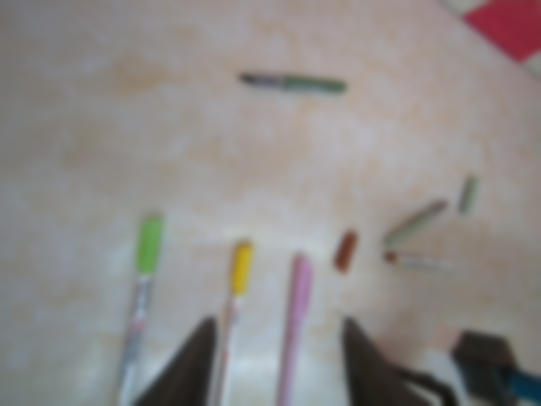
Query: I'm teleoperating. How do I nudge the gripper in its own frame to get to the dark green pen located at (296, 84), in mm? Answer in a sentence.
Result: Expressed in the hand's own frame, the displacement to the dark green pen located at (296, 84) is 21 mm to the right, 81 mm up and 196 mm forward.
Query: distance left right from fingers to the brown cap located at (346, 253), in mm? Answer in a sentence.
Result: The side-to-side move that centers the gripper on the brown cap located at (346, 253) is 76 mm to the right.
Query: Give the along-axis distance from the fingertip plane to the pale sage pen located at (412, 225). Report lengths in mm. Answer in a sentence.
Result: Measured along the approach axis, the fingertips are short of the pale sage pen located at (412, 225) by 179 mm.
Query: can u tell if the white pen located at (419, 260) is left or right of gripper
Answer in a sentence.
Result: To line up with the white pen located at (419, 260), the gripper must shift right.
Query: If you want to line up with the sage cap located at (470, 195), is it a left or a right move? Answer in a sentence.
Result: With respect to the fingers, the sage cap located at (470, 195) is located on the right.
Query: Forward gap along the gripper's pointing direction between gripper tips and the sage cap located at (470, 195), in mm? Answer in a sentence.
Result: In the gripper's forward direction, the gap from the tips to the sage cap located at (470, 195) measures 235 mm.
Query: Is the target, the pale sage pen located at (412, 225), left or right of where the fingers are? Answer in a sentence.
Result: In the photo, the pale sage pen located at (412, 225) is found to the right of the gripper.
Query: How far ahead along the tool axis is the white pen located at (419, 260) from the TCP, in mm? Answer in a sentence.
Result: The along-axis distance from the fingertips to the white pen located at (419, 260) works out to 160 mm.
